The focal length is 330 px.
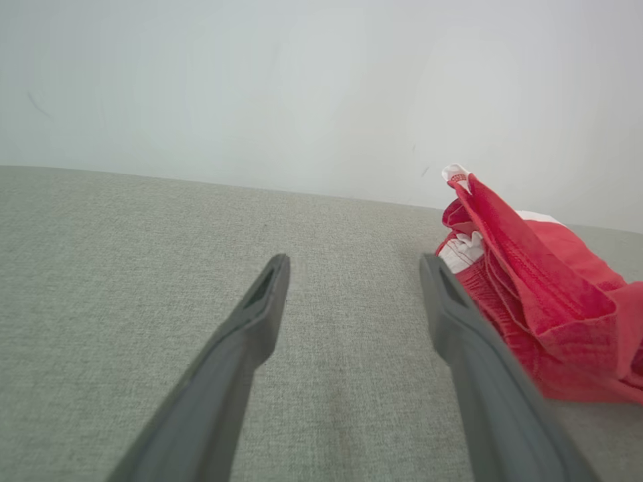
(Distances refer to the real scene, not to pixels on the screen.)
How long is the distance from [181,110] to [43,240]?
28.2 cm

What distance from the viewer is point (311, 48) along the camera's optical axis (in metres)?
0.423

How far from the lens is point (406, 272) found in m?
0.248

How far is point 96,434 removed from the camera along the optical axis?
137mm

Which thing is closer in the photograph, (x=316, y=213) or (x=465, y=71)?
(x=316, y=213)

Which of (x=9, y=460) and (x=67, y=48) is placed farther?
(x=67, y=48)

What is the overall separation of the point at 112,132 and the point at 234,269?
14.38 inches

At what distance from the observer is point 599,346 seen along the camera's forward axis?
138 millimetres

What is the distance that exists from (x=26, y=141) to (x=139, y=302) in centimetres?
43.4

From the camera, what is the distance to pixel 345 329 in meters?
0.195

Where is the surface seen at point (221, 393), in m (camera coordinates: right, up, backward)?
(-0.020, -0.030, -0.067)

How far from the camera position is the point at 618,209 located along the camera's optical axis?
59.3 cm

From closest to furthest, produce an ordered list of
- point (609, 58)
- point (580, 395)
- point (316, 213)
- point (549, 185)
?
point (580, 395), point (316, 213), point (609, 58), point (549, 185)

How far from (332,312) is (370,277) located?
48 mm

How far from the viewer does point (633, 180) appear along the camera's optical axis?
564 millimetres

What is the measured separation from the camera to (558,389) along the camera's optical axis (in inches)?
6.47

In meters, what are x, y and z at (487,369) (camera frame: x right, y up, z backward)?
(0.034, -0.026, -0.065)
